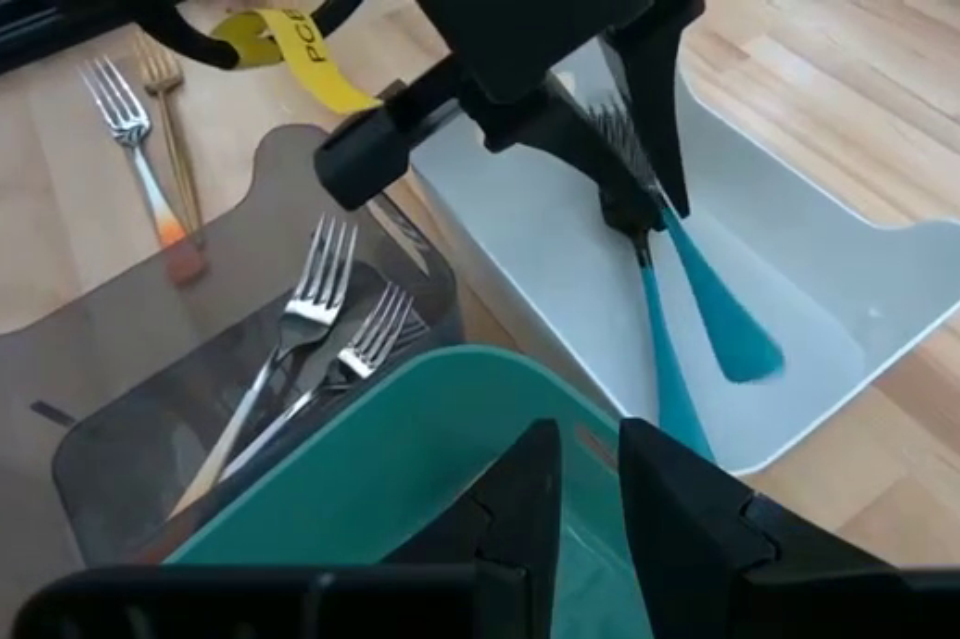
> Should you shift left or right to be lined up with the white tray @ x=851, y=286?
right
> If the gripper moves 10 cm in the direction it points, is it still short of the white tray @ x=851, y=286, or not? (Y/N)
Y
